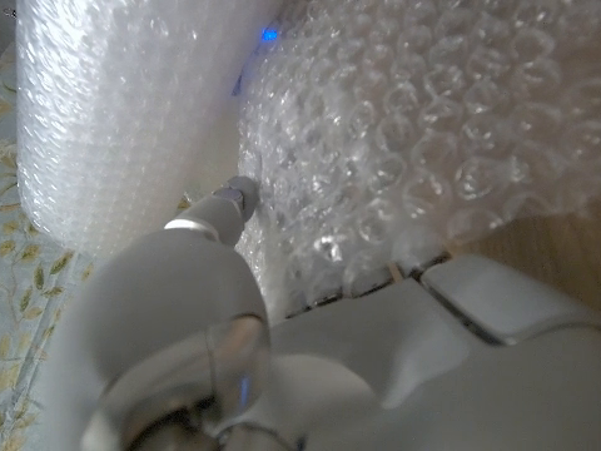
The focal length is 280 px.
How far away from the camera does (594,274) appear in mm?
128

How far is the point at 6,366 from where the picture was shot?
427 mm

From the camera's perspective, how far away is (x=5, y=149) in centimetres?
59.6

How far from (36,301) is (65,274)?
0.180 feet

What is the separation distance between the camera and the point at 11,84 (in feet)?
2.21

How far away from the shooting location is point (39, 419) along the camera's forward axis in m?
0.40

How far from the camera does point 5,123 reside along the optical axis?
0.62 m

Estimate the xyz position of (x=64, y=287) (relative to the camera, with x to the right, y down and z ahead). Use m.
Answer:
(-0.421, 0.102, 0.487)

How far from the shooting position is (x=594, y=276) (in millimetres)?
128

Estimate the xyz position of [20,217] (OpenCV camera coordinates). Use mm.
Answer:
(-547, -14, 535)

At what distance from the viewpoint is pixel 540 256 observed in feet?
0.51

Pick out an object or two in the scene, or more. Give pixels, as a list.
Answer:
- roll [120,114]
- sheet [427,139]
